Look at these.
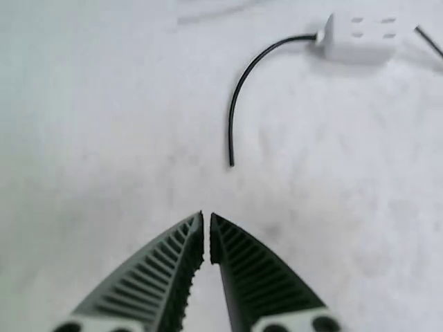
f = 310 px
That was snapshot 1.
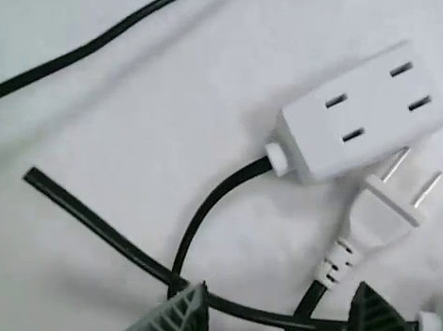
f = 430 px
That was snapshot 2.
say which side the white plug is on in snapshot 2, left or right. right
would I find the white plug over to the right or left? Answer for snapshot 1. right
